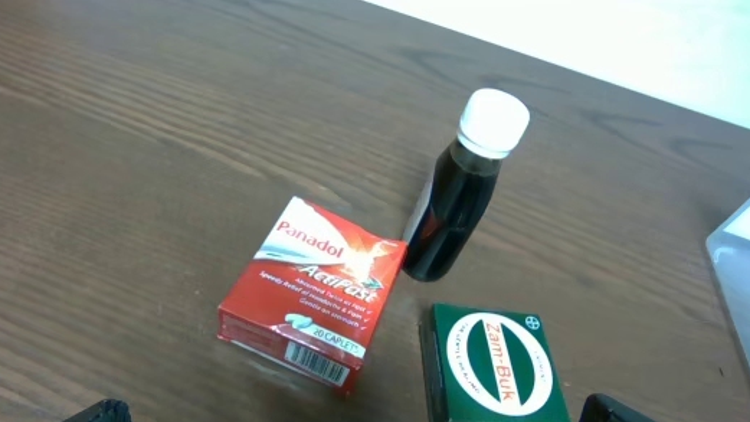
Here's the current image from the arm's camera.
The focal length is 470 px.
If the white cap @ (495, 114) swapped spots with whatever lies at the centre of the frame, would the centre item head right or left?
right
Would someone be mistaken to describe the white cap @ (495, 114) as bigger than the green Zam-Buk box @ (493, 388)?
yes
